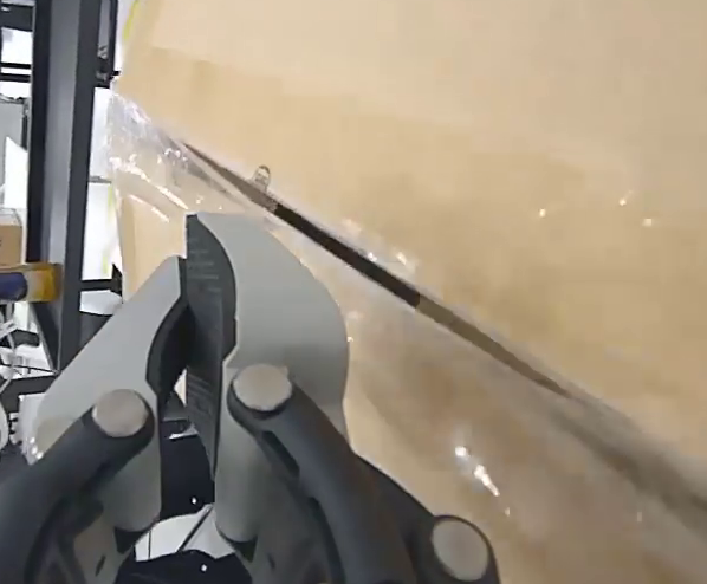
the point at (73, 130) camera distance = 617 mm
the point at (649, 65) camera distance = 103 mm
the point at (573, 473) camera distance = 122 mm
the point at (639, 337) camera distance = 108 mm
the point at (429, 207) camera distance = 138 mm
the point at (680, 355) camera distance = 104 mm
